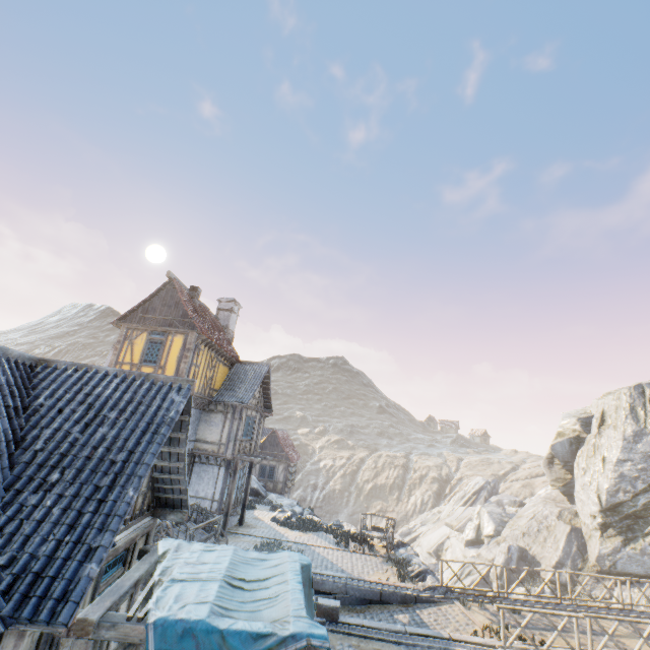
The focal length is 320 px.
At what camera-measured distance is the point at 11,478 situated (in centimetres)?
464

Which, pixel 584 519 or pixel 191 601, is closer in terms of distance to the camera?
pixel 191 601

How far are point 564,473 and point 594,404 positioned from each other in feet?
27.3

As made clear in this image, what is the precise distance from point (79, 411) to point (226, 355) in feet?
47.9

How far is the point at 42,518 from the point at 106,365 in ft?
107

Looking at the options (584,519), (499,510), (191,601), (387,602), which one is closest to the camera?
(191,601)

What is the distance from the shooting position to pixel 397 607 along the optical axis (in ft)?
43.2

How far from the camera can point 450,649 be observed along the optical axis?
1005cm

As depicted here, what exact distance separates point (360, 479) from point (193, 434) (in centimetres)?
5148

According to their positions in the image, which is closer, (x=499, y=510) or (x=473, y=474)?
(x=499, y=510)

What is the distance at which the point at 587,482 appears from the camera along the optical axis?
27859mm

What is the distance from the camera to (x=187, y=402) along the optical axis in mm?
6895

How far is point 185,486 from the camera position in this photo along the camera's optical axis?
25.6 feet

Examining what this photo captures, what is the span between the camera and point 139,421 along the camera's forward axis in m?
5.81

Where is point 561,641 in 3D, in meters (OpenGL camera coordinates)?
(8.17, -10.95, -11.25)

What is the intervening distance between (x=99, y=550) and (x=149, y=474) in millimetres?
3635

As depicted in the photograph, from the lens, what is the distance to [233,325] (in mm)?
24812

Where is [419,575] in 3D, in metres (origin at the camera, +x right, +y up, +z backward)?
(4.51, -11.89, -15.43)

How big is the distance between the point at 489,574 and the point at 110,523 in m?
39.1

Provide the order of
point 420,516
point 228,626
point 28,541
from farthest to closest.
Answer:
1. point 420,516
2. point 228,626
3. point 28,541

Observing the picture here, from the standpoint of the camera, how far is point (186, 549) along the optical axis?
6840mm

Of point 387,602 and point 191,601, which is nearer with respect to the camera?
point 191,601

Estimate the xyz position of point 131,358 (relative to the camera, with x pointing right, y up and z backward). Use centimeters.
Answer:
(-975, -166, -1638)
